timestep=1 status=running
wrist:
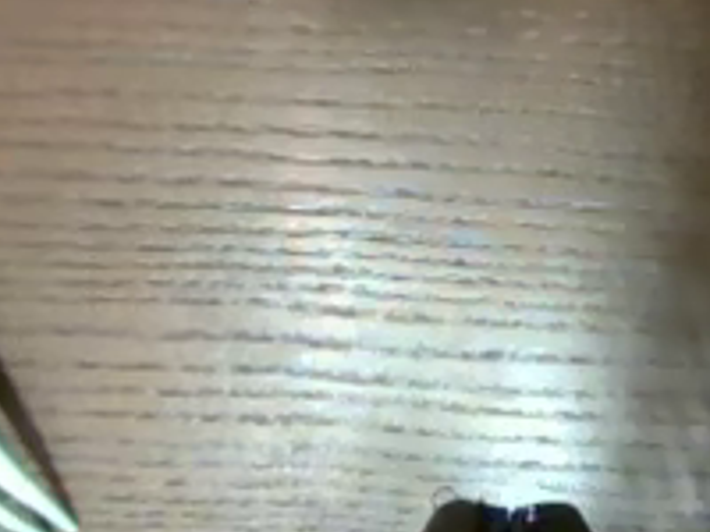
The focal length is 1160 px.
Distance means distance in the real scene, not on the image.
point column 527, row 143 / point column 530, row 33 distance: 17 mm
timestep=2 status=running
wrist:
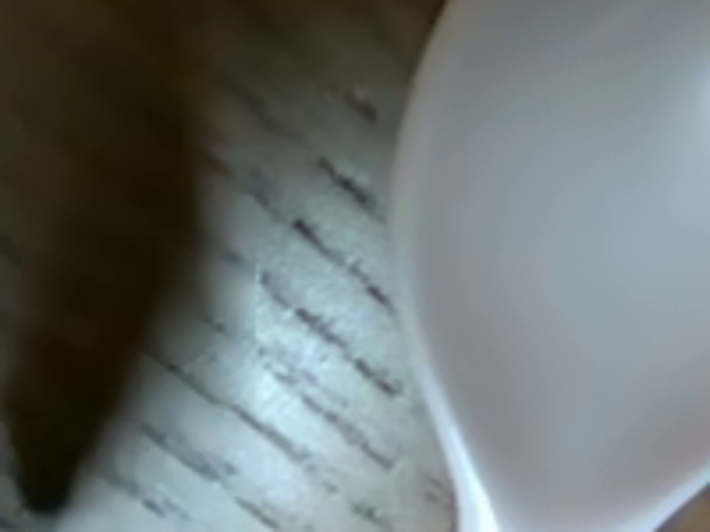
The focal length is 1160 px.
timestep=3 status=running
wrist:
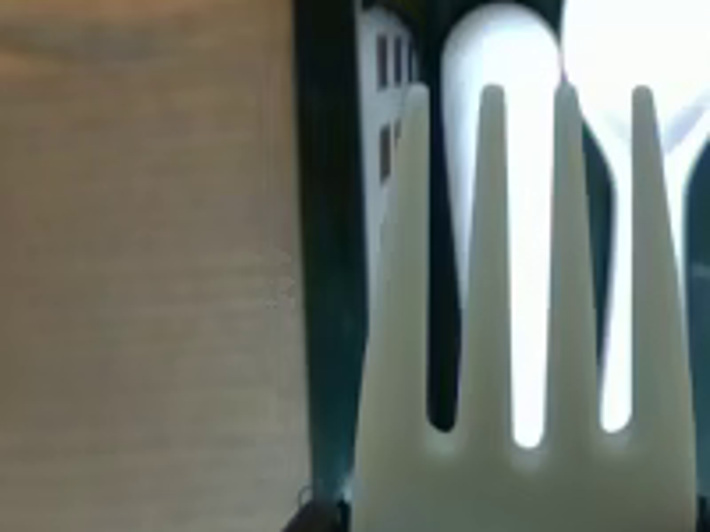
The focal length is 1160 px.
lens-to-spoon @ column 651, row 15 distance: 204 mm
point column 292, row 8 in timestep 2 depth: 78 mm
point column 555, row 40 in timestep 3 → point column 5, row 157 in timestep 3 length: 107 mm
